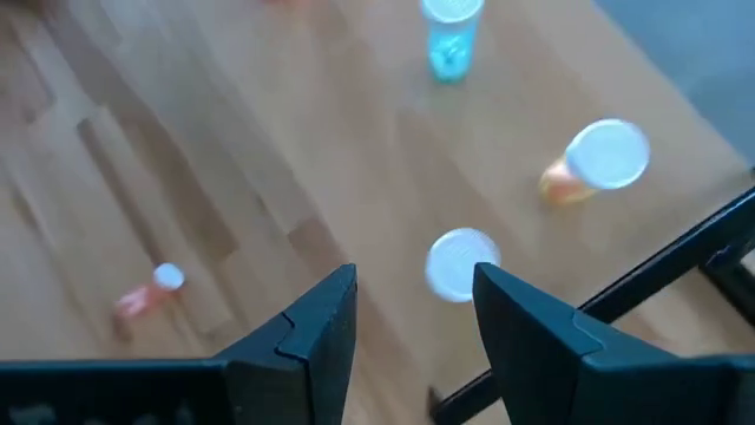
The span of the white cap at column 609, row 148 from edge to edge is three centimetres.
